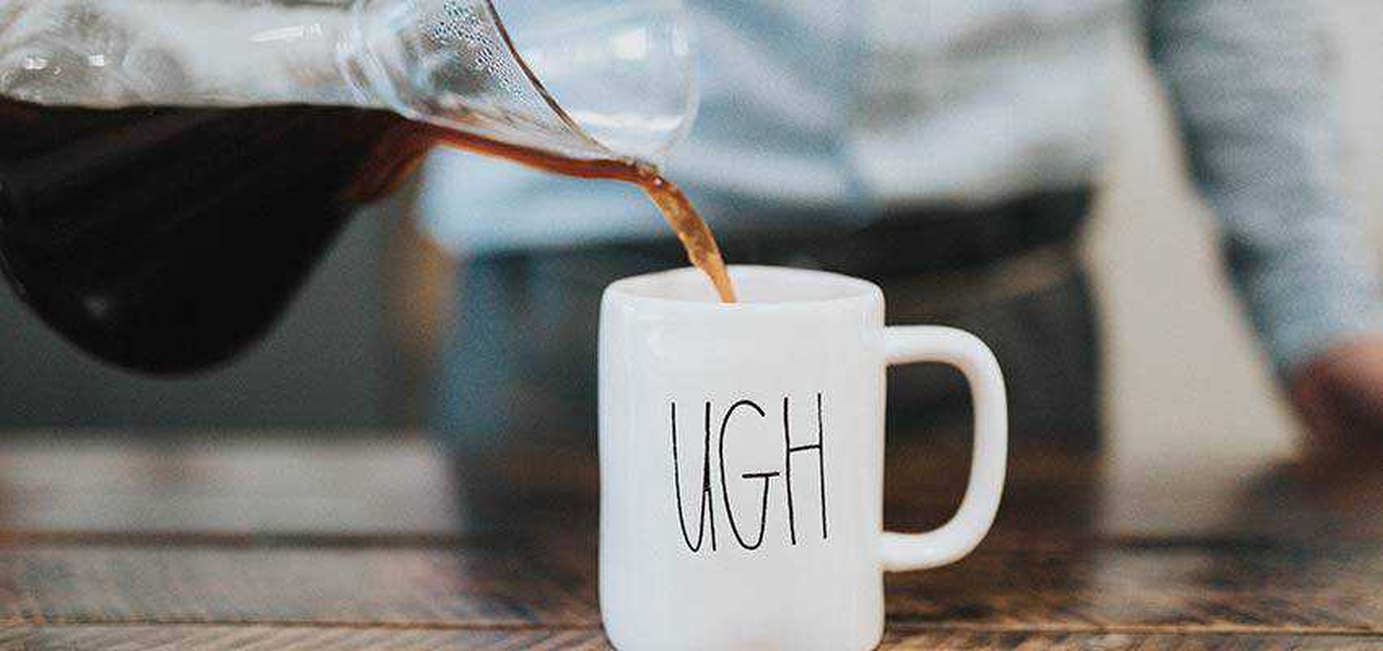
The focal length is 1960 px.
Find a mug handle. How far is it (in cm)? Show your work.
Location: (985, 446)
Edges: (952, 560), (959, 332)
Apparent size = sqrt((959 - 952)^2 + (560 - 332)^2) = 228 px
Real size ≈ 7.1 cm
Distance = focal length * real size / apparent size = 1960 * 7.1 / 228 = 61.0 cm
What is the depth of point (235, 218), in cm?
61.1
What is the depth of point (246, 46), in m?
0.578
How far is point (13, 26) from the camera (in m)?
0.579
